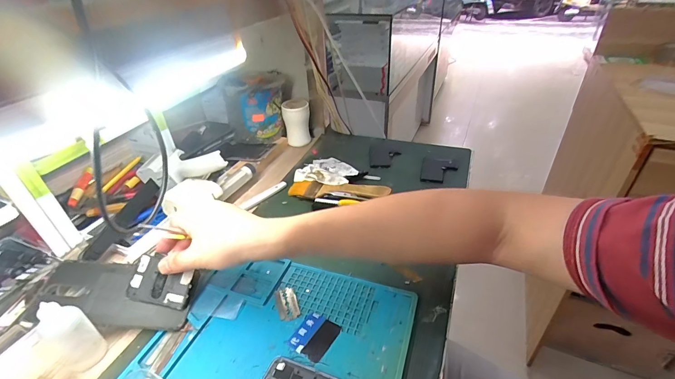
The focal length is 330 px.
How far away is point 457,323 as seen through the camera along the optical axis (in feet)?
3.635

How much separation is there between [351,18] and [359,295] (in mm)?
1061

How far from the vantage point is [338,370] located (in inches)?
12.15

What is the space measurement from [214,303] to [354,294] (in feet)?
0.517

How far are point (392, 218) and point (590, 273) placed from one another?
159 millimetres

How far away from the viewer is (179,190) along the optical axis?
0.500 metres

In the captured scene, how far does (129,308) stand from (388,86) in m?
1.113

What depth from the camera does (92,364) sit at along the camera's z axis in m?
0.331

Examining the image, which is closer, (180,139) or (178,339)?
(178,339)

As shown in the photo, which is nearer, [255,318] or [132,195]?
[255,318]

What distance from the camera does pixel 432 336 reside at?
332 millimetres

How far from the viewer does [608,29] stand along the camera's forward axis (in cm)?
92.1

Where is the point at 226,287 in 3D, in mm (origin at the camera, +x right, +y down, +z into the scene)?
(-131, 115, 391)

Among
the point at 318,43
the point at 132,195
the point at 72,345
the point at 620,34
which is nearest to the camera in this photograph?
the point at 72,345

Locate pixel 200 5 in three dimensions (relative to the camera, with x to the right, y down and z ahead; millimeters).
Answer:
(-141, -190, 342)

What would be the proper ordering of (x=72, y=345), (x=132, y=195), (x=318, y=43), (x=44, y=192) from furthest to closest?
(x=318, y=43) > (x=132, y=195) > (x=44, y=192) > (x=72, y=345)

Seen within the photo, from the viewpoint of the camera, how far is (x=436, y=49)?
196.6 centimetres

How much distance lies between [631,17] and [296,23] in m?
0.994

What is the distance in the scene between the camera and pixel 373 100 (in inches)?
50.09

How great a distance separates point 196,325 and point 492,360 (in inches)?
40.79

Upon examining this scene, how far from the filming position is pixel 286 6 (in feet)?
1.533

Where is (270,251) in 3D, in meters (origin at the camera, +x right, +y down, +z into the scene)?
(-0.064, 0.059, 0.318)

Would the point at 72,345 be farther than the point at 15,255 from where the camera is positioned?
No
